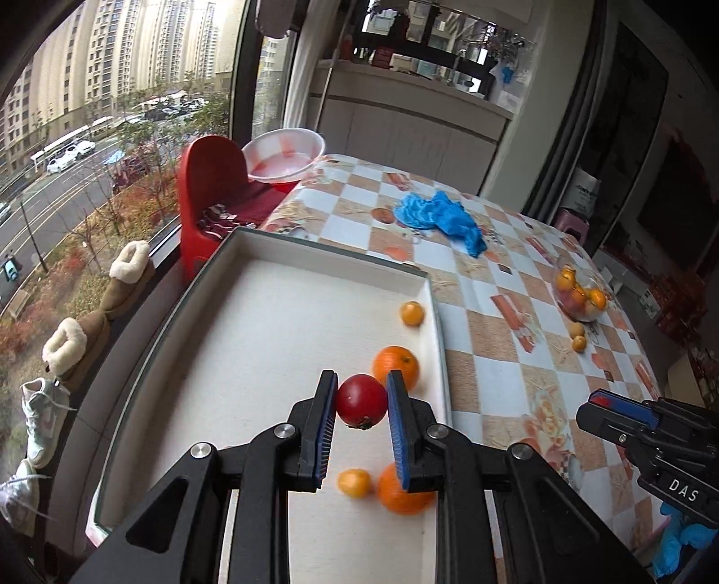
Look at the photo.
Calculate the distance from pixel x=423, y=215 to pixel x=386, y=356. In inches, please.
12.0

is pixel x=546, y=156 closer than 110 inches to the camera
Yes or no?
yes

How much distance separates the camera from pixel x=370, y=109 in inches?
50.3

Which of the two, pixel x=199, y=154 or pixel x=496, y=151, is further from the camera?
pixel x=496, y=151

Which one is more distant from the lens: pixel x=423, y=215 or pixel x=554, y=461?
pixel x=423, y=215

